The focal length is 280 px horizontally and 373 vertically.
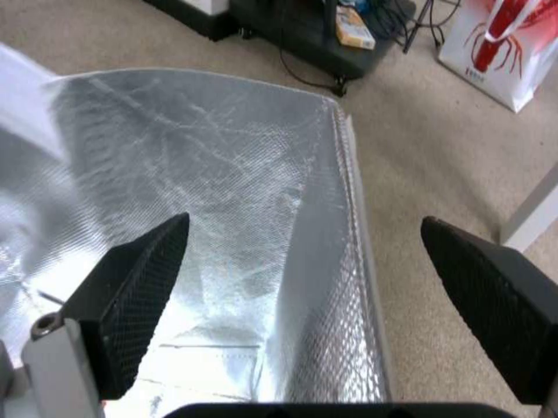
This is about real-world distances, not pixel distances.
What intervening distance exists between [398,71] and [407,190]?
0.46 meters

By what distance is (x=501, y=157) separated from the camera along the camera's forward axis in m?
0.71

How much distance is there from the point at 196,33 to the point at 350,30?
0.43 meters

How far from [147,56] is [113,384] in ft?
2.47

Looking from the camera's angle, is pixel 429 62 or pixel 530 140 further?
pixel 429 62

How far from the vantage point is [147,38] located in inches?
29.24

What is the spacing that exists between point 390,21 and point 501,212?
566mm

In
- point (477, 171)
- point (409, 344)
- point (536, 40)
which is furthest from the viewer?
point (536, 40)

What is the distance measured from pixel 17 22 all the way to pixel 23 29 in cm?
3.3

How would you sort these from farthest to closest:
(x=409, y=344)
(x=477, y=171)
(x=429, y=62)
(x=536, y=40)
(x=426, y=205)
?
(x=429, y=62)
(x=536, y=40)
(x=477, y=171)
(x=426, y=205)
(x=409, y=344)

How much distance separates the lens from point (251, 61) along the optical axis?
0.77 m

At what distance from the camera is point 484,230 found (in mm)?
542

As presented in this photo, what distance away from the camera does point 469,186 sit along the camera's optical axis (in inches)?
24.22

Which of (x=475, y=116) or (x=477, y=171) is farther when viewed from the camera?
(x=475, y=116)

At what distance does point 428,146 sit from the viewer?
67.8 cm

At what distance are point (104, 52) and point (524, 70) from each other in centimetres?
115.2

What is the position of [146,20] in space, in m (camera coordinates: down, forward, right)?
(-0.406, 0.797, -0.380)

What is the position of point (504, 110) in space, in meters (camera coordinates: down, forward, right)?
(-0.233, 0.872, 0.699)

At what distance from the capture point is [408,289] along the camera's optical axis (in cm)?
43.5

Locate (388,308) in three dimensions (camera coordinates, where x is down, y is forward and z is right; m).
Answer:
(0.108, 0.411, 0.158)

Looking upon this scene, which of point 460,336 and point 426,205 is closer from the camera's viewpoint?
point 460,336

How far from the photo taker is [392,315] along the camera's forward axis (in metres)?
0.41

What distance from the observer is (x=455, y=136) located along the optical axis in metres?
0.73
